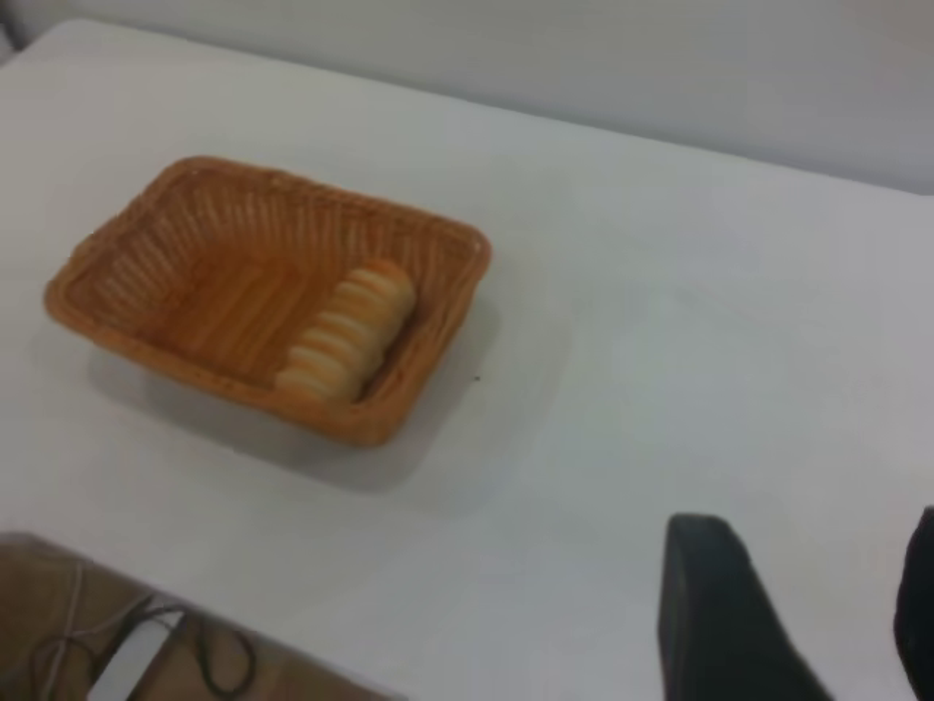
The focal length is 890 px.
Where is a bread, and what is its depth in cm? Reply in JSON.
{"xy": [332, 358], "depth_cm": 63.4}
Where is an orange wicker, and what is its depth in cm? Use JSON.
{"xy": [199, 284], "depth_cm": 77.0}
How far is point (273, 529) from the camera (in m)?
0.628
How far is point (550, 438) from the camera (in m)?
0.656
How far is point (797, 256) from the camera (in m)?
0.748
